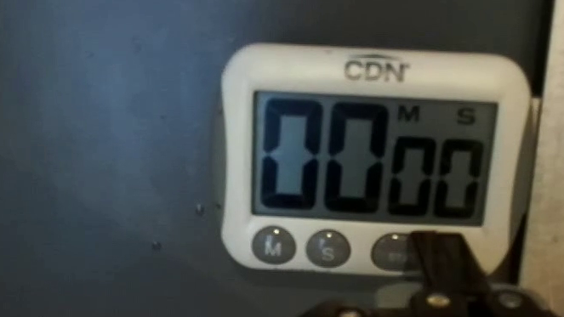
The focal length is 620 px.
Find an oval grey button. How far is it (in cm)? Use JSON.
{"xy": [272, 242], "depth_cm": 17.0}
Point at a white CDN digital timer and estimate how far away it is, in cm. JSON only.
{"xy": [374, 133], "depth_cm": 16.2}
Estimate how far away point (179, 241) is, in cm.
19.9
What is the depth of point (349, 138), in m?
0.162
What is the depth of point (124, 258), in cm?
20.1
